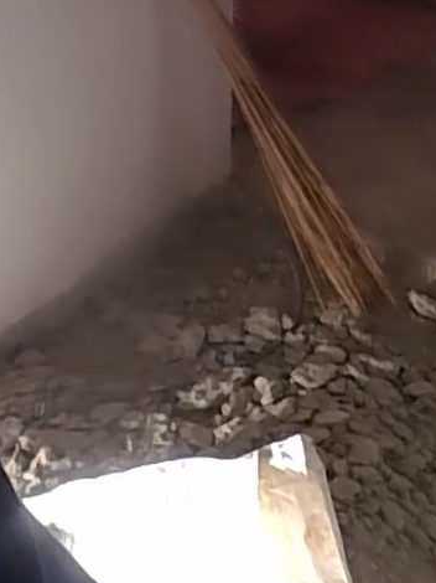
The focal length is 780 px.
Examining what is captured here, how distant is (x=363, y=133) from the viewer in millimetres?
1788

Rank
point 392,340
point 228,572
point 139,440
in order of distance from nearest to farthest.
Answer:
point 228,572
point 139,440
point 392,340

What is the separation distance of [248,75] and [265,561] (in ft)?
2.438

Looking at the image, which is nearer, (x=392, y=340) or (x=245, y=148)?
(x=392, y=340)

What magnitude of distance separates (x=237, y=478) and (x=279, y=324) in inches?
17.14

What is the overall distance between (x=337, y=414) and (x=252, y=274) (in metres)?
0.423

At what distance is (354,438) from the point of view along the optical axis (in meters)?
1.048

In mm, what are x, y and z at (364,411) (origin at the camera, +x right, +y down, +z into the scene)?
(208, 168, 1100)

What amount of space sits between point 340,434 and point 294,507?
0.223m

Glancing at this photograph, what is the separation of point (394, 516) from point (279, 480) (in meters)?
0.180

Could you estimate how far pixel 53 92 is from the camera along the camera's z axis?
3.397ft

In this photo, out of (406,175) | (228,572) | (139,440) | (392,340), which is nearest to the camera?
(228,572)

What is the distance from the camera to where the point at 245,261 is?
146.4 cm

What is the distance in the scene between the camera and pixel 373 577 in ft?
2.911

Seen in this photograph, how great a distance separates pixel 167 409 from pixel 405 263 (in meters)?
0.504

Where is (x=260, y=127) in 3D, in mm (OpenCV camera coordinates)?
(73, -281, 1315)

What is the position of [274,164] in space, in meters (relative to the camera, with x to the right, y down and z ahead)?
(0.100, -0.224, 1.358)

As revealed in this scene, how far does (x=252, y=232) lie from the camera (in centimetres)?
155.6

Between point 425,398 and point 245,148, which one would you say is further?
point 245,148

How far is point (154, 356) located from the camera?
126.4 cm

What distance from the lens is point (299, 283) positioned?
1448mm

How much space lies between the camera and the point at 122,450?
1.060 metres

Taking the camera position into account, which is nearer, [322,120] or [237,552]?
[237,552]
